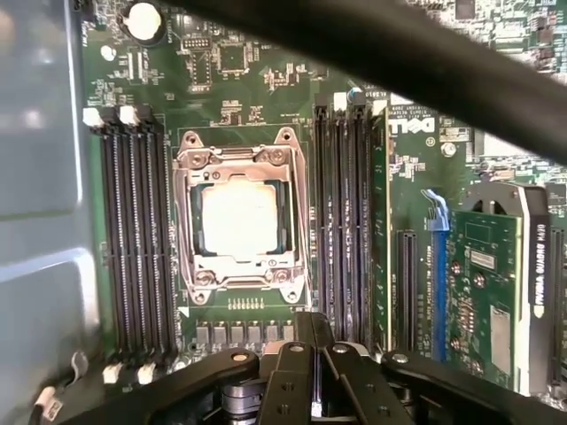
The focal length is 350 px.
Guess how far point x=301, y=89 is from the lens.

Somewhere near 19.9cm.

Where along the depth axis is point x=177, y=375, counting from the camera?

9.6cm or so.

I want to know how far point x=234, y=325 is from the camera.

It's 20.7cm away.

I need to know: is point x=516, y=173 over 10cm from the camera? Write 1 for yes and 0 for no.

1

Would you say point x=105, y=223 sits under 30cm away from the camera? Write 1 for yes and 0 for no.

1

